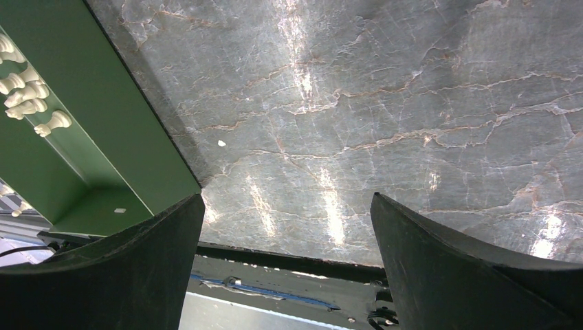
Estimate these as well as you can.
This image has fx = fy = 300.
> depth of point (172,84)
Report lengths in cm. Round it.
Estimated at 23 centimeters.
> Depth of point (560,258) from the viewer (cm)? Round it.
It's about 22 centimeters away.
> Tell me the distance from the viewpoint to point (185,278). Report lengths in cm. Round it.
The camera is 12 centimeters from point (185,278).
